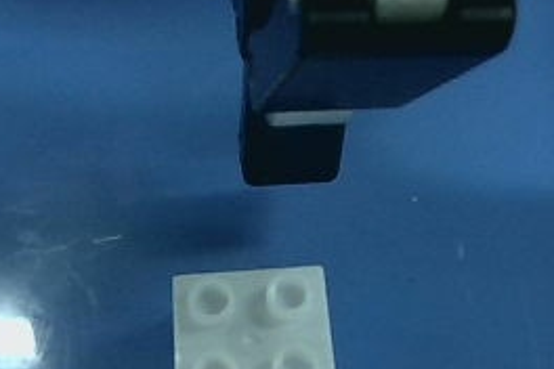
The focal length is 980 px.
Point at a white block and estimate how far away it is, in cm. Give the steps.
Pixel: (252, 328)
Edges: (177, 363), (332, 351)
Size in pixels = √((332 - 177)² + (363 - 351)²) = 155 px
Physical size ≈ 3.1 cm
Distance = focal length · physical size / size in pixels = 980 · 3.1 / 155 = 19.6 cm
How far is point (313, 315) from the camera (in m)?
0.198
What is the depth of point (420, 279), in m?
0.225
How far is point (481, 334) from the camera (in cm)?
21.8
